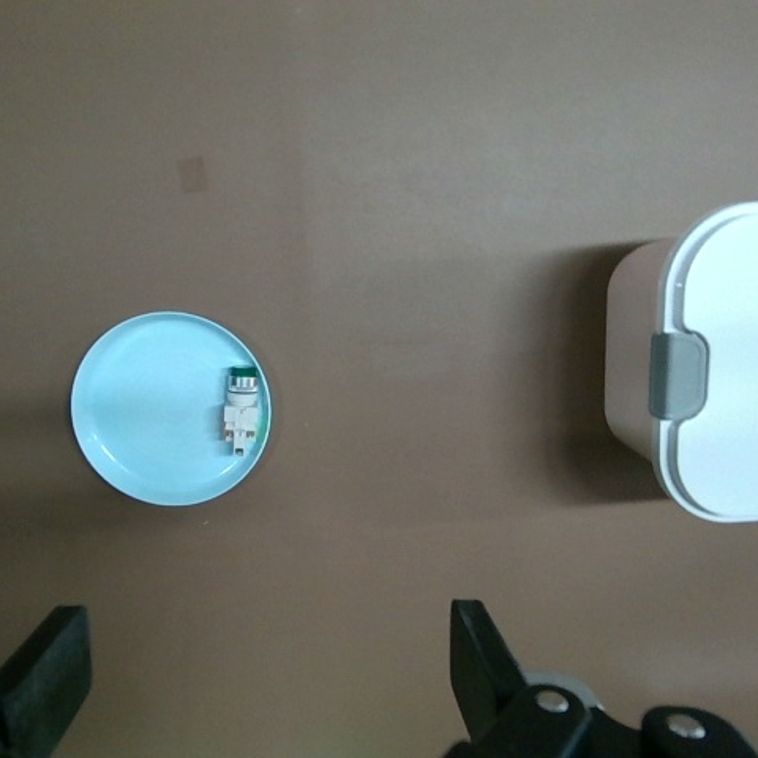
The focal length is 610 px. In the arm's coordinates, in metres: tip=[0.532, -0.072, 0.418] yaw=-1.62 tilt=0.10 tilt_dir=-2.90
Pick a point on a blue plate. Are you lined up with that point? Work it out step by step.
Blue plate: pixel (150, 379)
Going straight down, the gripper lands at: (287, 368)
Gap right in the picture ≈ -0.130 m
Gap up in the picture ≈ -0.007 m
Picture right, in the arm's axes = (cos(yaw), sin(yaw)) = (cos(-1.62), sin(-1.62)) = (-0.049, -0.999)
Picture up, in the arm's axes = (-sin(yaw), cos(yaw)) = (0.999, -0.049)
Move = gap right · picture right + gap up · picture up = -0.130 · (-0.049, -0.999) + (-0.007) · (0.999, -0.049) = (-0.001, 0.130) m
Target = tip + move = (0.532, -0.072) + (-0.001, 0.130) = (0.531, 0.058) m
Distance to move = √((-0.001)² + 0.130²) = 0.130 m
Lined up (within 0.02 m)? 0.130 ≥ 0.02, so no
